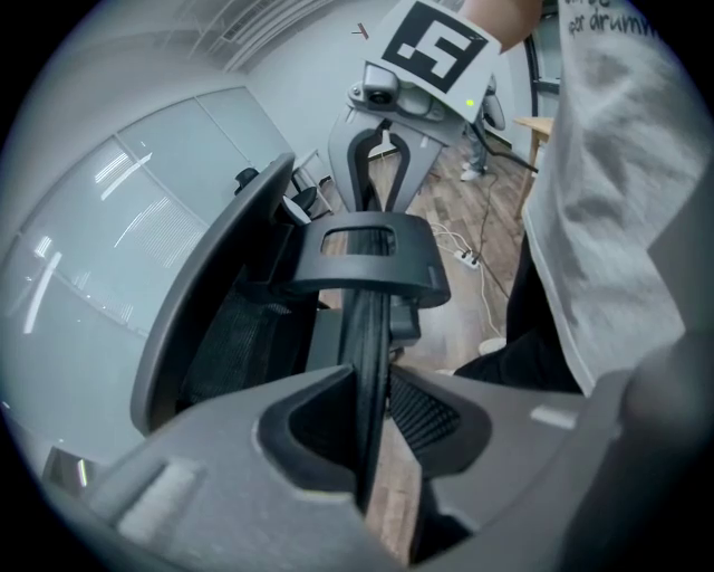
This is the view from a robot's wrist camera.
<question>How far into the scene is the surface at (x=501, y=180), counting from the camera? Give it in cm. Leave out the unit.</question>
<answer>131.4</answer>
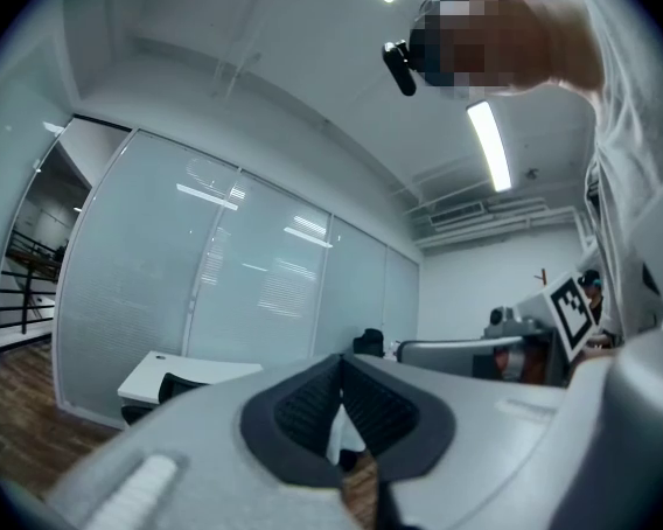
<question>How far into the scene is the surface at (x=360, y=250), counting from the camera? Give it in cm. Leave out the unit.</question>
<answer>235.0</answer>
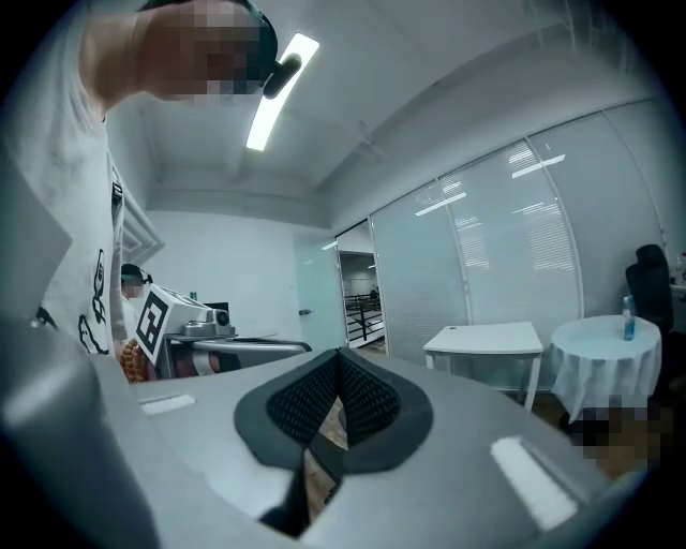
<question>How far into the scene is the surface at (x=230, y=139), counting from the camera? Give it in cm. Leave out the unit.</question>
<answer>159.9</answer>
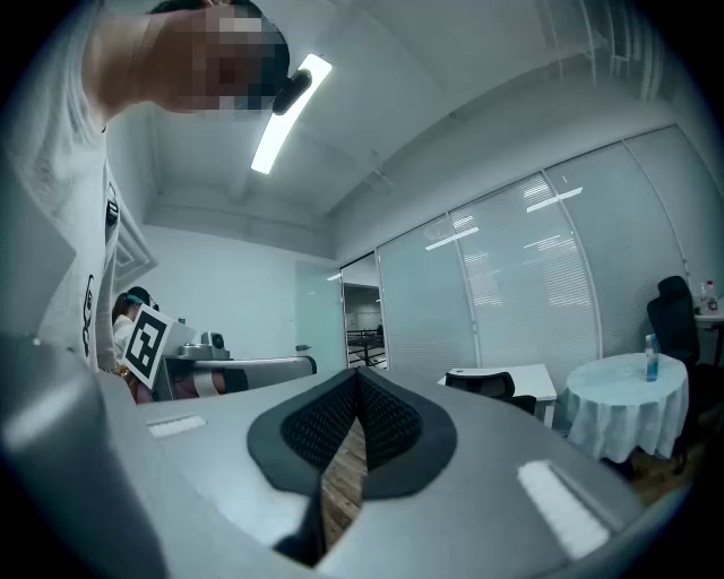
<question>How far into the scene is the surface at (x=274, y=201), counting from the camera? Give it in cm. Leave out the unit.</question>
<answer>262.8</answer>
